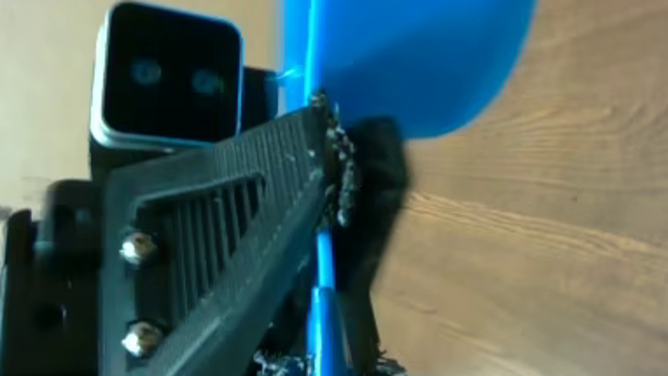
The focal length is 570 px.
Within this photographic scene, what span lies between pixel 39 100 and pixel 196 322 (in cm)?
90.5

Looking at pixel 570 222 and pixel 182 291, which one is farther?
pixel 570 222

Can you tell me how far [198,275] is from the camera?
4.79 inches

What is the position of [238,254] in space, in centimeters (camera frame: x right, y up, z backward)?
(-1.7, -1.2, -10.0)

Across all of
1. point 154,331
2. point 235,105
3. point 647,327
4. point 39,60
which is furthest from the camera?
point 39,60

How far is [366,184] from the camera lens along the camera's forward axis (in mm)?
99

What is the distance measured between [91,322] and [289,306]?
0.064m

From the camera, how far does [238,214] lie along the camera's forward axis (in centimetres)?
11.3

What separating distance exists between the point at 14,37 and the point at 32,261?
0.889 metres

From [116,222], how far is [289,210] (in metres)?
0.062

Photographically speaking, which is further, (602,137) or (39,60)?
(39,60)

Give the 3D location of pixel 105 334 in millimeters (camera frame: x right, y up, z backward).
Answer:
(-50, -32, -125)

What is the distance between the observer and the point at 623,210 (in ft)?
1.704

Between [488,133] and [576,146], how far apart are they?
170 mm

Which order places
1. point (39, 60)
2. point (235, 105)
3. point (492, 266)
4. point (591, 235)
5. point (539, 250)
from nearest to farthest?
point (235, 105)
point (591, 235)
point (539, 250)
point (492, 266)
point (39, 60)

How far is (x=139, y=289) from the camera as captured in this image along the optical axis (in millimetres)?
125

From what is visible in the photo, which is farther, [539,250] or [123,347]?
[539,250]

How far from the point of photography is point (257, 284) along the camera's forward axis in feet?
0.315

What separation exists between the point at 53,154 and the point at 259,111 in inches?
31.95

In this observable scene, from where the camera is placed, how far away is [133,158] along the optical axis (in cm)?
17.0

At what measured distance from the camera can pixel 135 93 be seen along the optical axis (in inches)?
6.57

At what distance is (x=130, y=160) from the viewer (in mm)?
170

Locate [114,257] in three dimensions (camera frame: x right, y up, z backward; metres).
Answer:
(-0.050, -0.016, -0.132)
